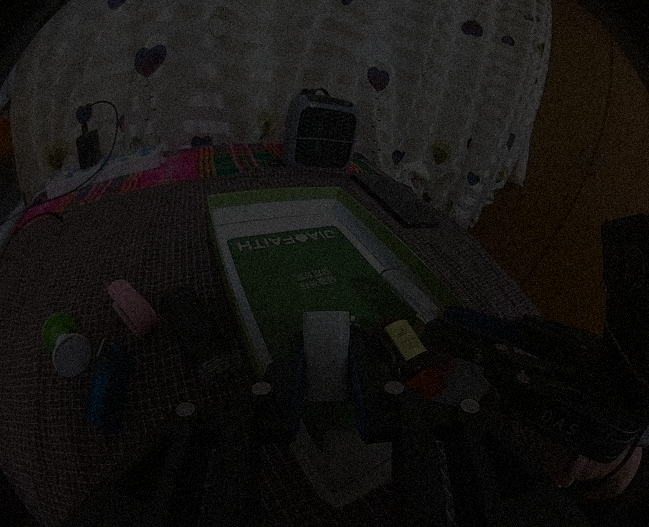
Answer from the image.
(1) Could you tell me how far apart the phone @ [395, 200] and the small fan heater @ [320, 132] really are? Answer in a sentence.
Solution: They're about 15.7 centimeters apart.
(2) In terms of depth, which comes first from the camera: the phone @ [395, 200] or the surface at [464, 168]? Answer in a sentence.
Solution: It looks like the phone @ [395, 200] is nearer.
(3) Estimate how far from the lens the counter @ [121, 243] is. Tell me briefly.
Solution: Approximately 19.1 centimeters.
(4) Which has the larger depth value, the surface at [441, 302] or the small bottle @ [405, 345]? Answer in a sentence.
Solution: That's the surface at [441, 302].
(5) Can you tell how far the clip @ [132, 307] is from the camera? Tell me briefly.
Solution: Maybe 12.5 centimeters.
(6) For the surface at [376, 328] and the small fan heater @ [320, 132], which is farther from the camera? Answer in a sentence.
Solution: The small fan heater @ [320, 132] is the more distant one.
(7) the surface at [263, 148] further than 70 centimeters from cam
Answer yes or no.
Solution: no
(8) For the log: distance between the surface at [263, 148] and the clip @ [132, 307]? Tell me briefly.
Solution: 44.1 centimeters or so.
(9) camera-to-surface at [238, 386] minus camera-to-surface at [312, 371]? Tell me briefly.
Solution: 3.1 centimeters behind.
